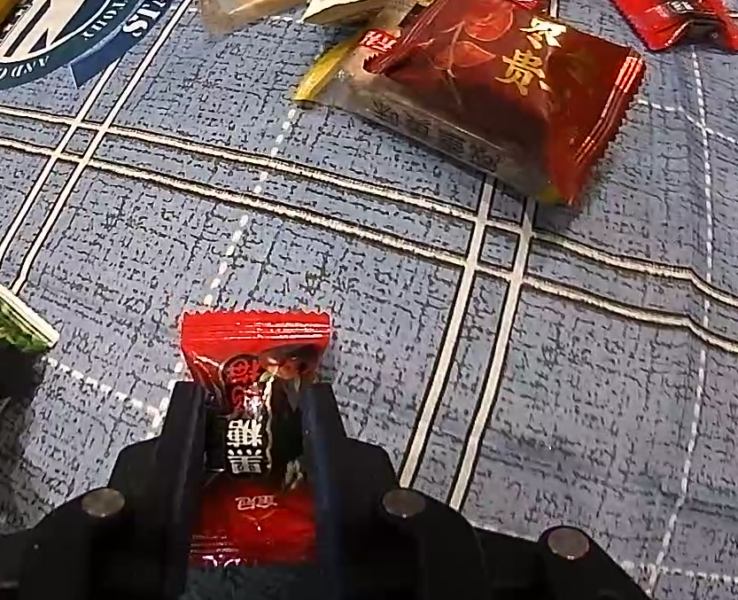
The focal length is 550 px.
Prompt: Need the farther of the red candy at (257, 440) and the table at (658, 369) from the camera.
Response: table

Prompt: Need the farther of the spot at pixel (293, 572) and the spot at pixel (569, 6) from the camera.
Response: spot at pixel (569, 6)

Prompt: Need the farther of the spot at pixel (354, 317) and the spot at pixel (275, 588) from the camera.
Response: spot at pixel (354, 317)

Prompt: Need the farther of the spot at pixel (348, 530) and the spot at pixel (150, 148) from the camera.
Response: spot at pixel (150, 148)

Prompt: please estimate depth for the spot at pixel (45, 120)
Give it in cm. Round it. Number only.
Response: 18

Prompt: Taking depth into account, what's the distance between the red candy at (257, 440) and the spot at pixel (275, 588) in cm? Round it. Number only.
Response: 5

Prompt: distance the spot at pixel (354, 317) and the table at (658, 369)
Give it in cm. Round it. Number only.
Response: 10

